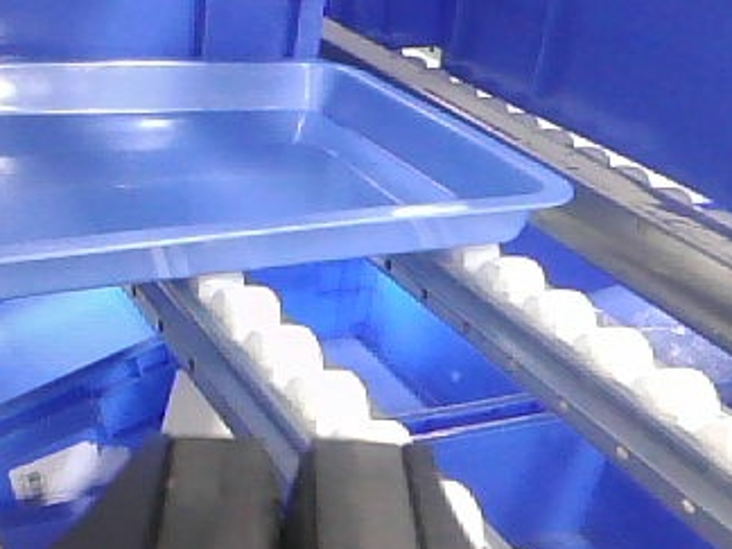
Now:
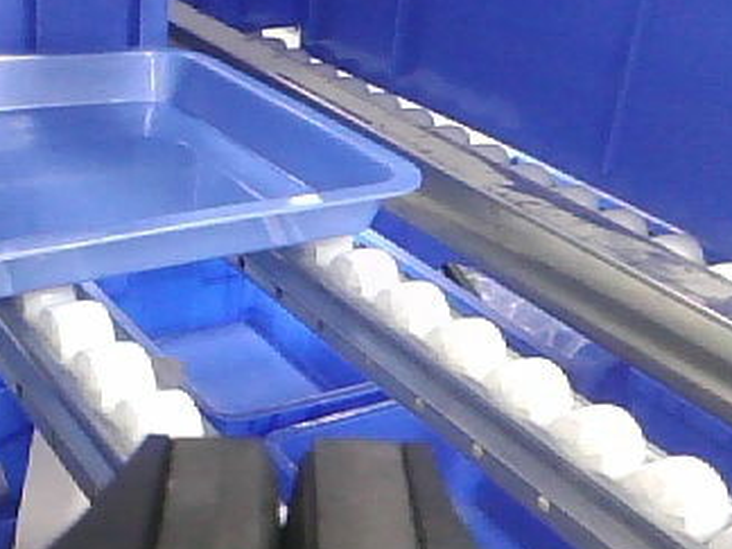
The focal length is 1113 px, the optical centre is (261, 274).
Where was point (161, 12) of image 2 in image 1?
[316, 26]
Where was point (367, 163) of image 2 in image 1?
[516, 175]
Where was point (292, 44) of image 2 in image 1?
[432, 63]
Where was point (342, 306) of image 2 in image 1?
[489, 309]
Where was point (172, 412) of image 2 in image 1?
[342, 393]
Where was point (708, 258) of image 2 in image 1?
out of view
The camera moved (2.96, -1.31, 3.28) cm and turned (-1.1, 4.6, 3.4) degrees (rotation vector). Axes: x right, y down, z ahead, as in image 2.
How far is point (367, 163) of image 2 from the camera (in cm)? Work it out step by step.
Same point in image 1: (516, 175)
Lens distortion: small
Without the rotation = (516, 175) rotated by (1.1, -4.6, -3.4) degrees = (417, 143)
Parallax in x = 417 - 367 = 50 px
Pixels from centre = 417 - 261 = 156 px
Depth = (focal length * move right - pixels from centre * move ahead) / parallax = (1113 * 2.96 - 156 * 3.28) / 50 = (3294.48 - 511.68) / 50 = 2782.8 / 50 = 55.7 cm
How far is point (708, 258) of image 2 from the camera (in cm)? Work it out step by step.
Same point in image 1: out of view, so can't triangulate
Depth by eye: about 57.8 cm
